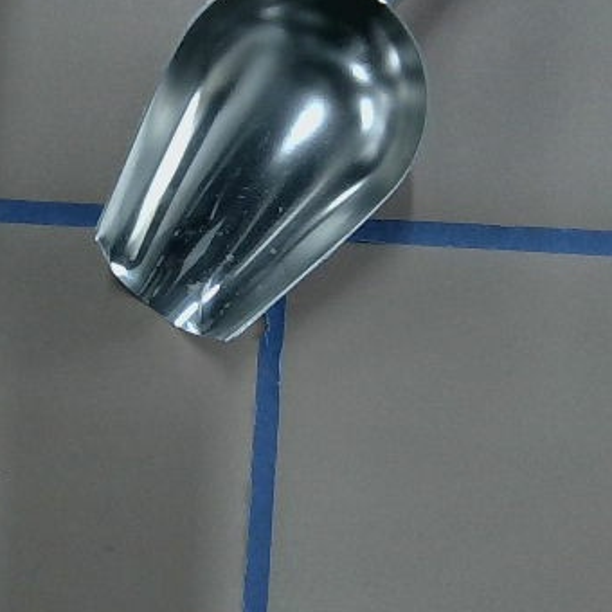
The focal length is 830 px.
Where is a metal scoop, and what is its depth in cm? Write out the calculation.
Position in the image: (269, 182)
Edges: (203, 9), (425, 107)
Span in pixels = sqrt((425 - 203)^2 + (107 - 9)^2) = 243 px
True span ≈ 8.9 cm
Depth = focal length * true span / span in pixels = 830 * 8.9 / 243 = 30.4 cm
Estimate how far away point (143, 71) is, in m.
0.350
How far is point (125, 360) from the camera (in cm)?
34.9
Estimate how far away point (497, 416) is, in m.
0.333
